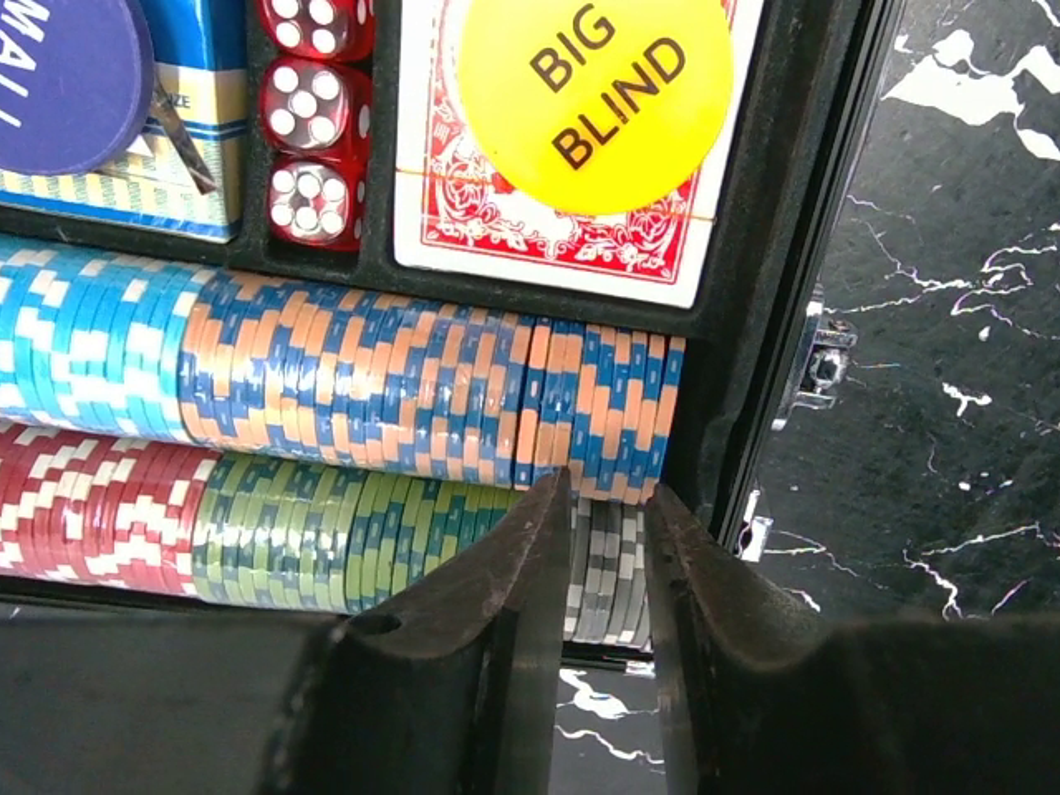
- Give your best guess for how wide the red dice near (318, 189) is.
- around 19 mm
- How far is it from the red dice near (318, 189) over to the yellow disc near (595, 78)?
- around 60 mm
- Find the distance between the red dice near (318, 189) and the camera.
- around 142 mm
